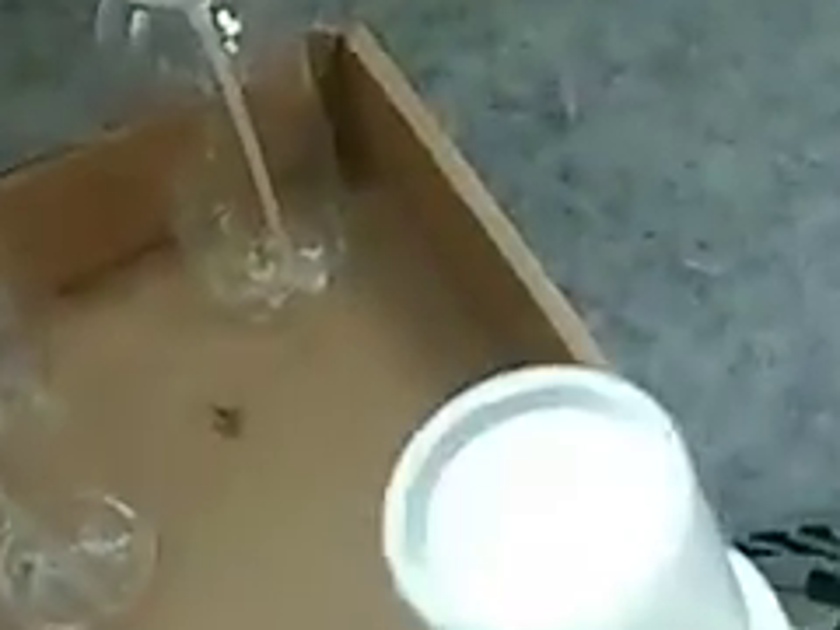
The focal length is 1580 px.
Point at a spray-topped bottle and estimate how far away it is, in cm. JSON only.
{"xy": [197, 33], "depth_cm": 30.0}
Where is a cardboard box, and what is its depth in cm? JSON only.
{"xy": [260, 435], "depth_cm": 36.1}
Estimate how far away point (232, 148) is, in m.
0.328
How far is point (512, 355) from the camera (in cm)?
36.4
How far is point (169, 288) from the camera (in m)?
0.383
